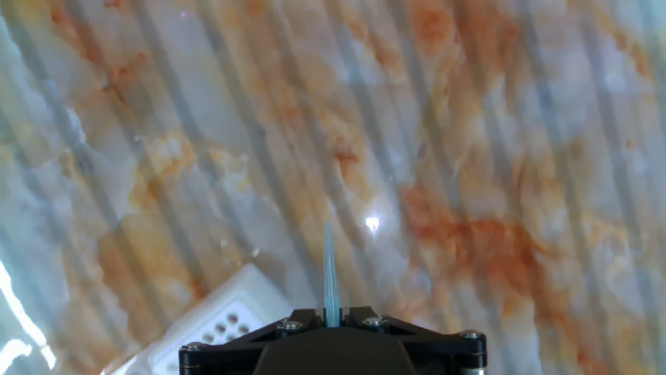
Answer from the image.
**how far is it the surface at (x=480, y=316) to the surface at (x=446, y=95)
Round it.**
It comes to 17 cm.

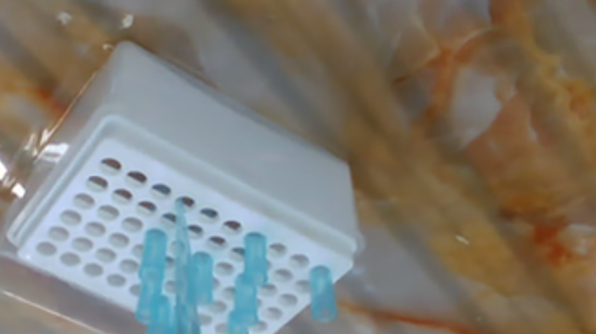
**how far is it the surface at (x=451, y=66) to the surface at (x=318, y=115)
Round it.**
It comes to 6 cm.

